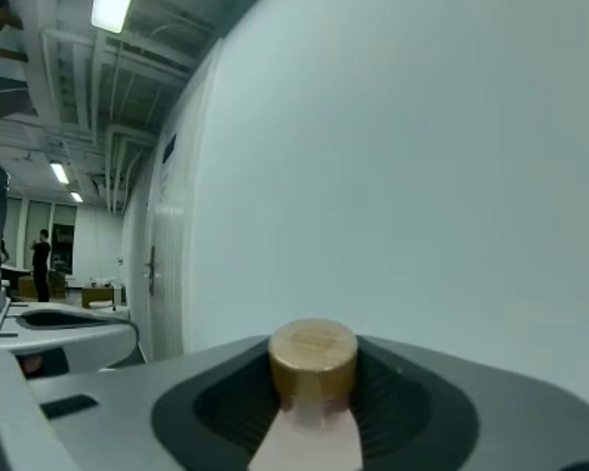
- Depth comparison between the spot at pixel (333,215) and the spot at pixel (311,24): which is farther?
- The spot at pixel (311,24)
- Could you estimate how far the spot at pixel (241,108) is from the camera?
- 0.424 m
- Between the spot at pixel (156,252) and the spot at pixel (338,294), what's closest to the camera?
- The spot at pixel (338,294)
